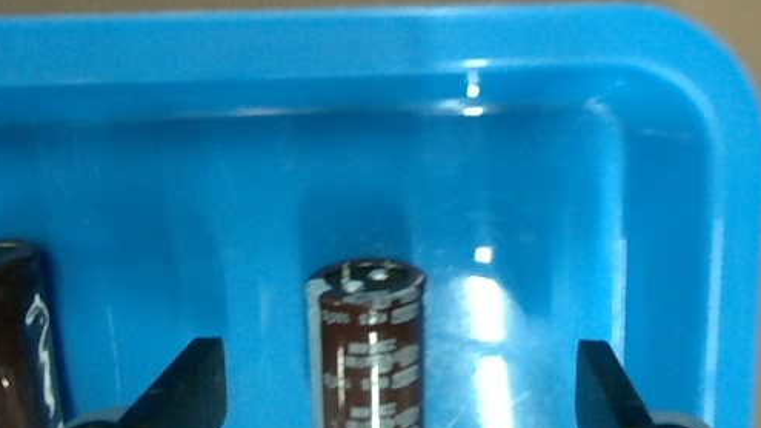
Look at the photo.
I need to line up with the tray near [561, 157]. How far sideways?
Around 1.8 inches to the right.
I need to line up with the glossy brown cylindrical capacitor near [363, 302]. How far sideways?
Around 0.3 inches to the left.
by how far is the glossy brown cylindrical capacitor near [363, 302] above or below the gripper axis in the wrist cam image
About 1.1 inches up.
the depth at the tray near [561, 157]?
Estimated at 6.5 inches.
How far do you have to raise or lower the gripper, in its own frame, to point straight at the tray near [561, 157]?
Move the gripper 2.3 inches up.
